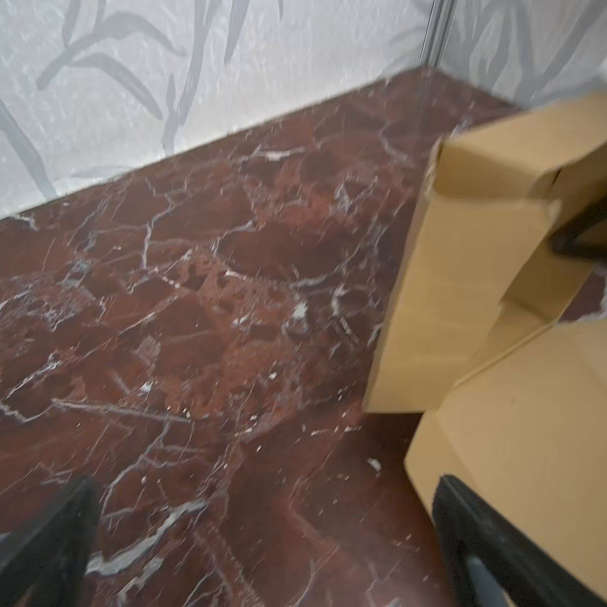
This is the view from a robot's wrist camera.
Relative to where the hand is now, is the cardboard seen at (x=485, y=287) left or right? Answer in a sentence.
From the hand's current position, the cardboard seen at (x=485, y=287) is to the right.
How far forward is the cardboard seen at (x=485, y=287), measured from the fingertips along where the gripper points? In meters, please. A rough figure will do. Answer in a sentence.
Looking down the gripper's axis, the fingertips are behind the cardboard seen at (x=485, y=287) by 0.09 meters.
